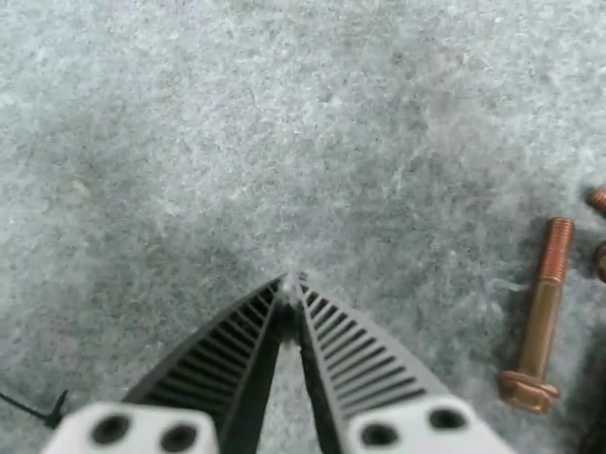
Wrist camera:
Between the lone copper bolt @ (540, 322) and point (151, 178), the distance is 16.5 cm.
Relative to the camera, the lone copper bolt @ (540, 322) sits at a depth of 15.0 cm.
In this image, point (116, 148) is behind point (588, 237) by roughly 2.7 cm.
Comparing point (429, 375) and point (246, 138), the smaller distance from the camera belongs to point (429, 375).
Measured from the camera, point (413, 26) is 20.8 cm away.
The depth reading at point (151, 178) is 18.9 cm.
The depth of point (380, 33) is 20.7 cm.
